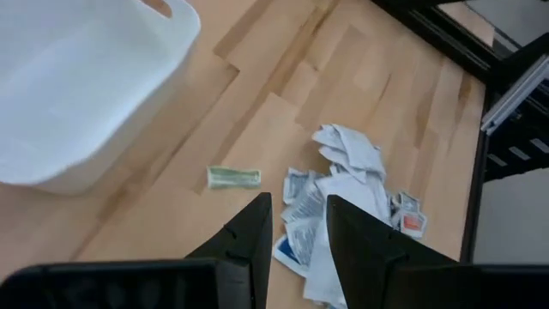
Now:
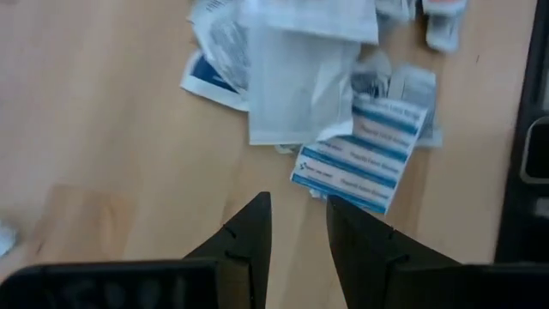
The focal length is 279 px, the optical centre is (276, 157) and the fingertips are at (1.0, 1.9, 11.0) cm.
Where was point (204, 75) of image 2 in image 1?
[285, 251]
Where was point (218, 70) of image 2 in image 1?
[294, 251]
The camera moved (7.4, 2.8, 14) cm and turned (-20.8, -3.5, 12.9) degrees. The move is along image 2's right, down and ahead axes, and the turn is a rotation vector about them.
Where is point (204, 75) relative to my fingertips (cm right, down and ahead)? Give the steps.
Same point in image 1: (285, 251)
Lens distortion: small
With the camera's turn undone = (285, 251) rotated by (20.8, 3.5, -12.9) degrees = (310, 141)
Shift in x = 310 − 204 = 106 px
Pixels from centre = 310 − 276 = 34 px
Depth = (focal length × move right − pixels from centre × move ahead) / shift = (279 × 7.4 − 34 × 14) / 106 = (2064.6 − 476) / 106 = 1588.6 / 106 = 15.0 cm
Right of the camera = (x − centre x) × depth / focal length = (204 − 276) × 15.0 / 279 = -3.9 cm
Down from the camera = (y − centre y) × depth / focal length = (75 − 157) × 15.0 / 279 = -4.4 cm
From the fingertips = (right, down, depth) − fingertips = (-3.9, -4.4, 15.0) − (1.0, 1.9, 11.0) = (-4.9, -6.3, 4.0) cm
Between the fingers? no
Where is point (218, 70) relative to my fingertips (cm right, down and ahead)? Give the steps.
Same point in image 1: (294, 251)
Lens distortion: small
With the camera's turn undone = (294, 251) rotated by (20.8, 3.5, -12.9) degrees = (319, 140)
Shift in x = 319 − 218 = 101 px
Pixels from centre = 319 − 276 = 43 px
Depth = (focal length × move right − pixels from centre × move ahead) / shift = (279 × 7.4 − 43 × 14) / 101 = (2064.6 − 602) / 101 = 1462.6 / 101 = 14.5 cm
Right of the camera = (x − centre x) × depth / focal length = (218 − 276) × 14.5 / 279 = -3.0 cm
Down from the camera = (y − centre y) × depth / focal length = (70 − 157) × 14.5 / 279 = -4.5 cm
From the fingertips = (right, down, depth) − fingertips = (-3.0, -4.5, 14.5) − (1.0, 1.9, 11.0) = (-4.0, -6.4, 3.5) cm
Between the fingers? no
